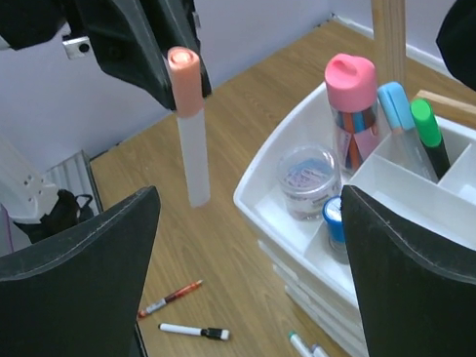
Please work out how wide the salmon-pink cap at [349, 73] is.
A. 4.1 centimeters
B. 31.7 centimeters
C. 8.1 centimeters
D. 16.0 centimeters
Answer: A.
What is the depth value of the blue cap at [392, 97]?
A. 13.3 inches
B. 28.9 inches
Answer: A.
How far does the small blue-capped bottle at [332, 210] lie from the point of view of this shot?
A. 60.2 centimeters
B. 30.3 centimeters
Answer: B.
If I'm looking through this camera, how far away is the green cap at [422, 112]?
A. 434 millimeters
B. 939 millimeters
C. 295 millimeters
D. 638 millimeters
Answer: C.
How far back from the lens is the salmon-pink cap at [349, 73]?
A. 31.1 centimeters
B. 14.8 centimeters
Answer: A.
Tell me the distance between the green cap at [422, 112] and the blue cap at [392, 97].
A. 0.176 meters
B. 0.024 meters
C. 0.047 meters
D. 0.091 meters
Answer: C.
